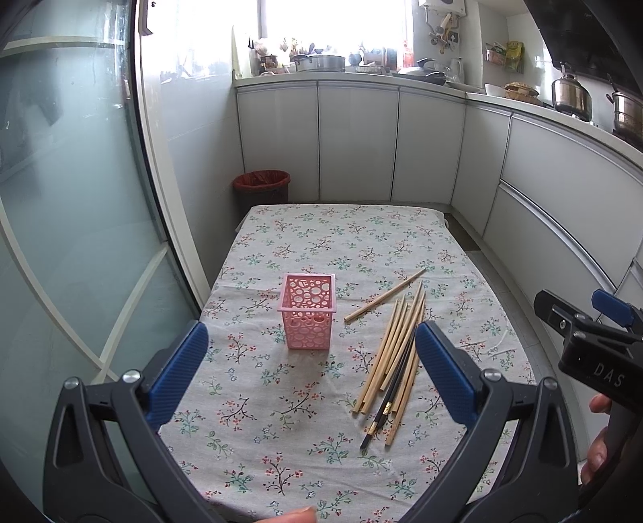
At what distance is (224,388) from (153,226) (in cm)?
28.7

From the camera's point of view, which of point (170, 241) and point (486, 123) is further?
point (486, 123)

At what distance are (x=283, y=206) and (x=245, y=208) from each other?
369mm

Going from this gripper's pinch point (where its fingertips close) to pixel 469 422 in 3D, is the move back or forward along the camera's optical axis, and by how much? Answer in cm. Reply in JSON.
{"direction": "back", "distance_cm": 7.8}

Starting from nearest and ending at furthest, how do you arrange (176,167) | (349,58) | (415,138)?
1. (176,167)
2. (415,138)
3. (349,58)

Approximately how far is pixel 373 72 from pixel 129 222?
5.177ft

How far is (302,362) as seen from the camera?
0.351 m

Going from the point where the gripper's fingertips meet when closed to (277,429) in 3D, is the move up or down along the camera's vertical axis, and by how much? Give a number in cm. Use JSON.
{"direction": "down", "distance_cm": 19.5}

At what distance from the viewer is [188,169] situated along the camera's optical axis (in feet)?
2.131

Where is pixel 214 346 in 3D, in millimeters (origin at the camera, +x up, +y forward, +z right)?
(-154, 369, -160)

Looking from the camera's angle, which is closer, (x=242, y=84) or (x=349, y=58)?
(x=242, y=84)

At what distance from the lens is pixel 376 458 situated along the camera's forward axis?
0.221 m

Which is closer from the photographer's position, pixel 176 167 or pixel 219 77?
pixel 176 167

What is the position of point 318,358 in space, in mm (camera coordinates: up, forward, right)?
(-162, 357, 11)

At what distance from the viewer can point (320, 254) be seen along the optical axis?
56.9 cm

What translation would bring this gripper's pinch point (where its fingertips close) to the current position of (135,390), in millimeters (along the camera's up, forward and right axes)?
(-9, -76, -56)

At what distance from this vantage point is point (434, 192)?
1275 mm

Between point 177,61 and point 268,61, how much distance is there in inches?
43.45

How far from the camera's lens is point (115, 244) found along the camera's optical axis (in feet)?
0.866

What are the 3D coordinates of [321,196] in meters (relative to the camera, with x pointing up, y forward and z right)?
(0.310, 1.311, 0.059)

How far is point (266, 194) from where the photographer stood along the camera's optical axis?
100.1 centimetres

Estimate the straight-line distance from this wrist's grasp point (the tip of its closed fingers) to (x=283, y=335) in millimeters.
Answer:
286

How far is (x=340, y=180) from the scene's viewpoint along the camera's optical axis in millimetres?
1253

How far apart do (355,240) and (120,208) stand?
51.1 cm

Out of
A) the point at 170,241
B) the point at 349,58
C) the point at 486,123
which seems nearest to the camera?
the point at 170,241

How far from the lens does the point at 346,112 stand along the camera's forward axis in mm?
1041

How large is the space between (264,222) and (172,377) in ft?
2.067
